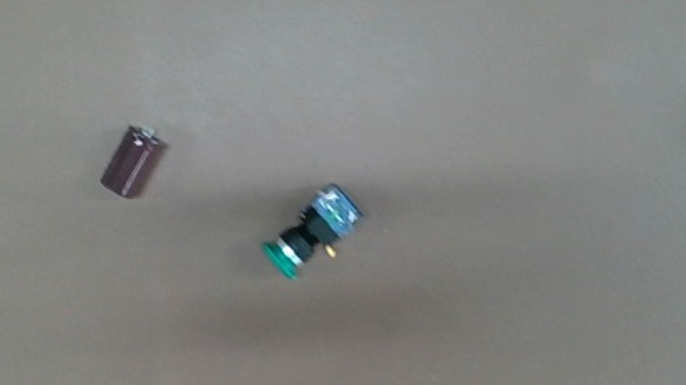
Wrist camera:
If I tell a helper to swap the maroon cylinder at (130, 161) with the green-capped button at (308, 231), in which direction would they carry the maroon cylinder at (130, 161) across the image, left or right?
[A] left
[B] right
B
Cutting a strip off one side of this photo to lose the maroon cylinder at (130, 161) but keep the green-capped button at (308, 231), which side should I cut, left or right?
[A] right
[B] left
B
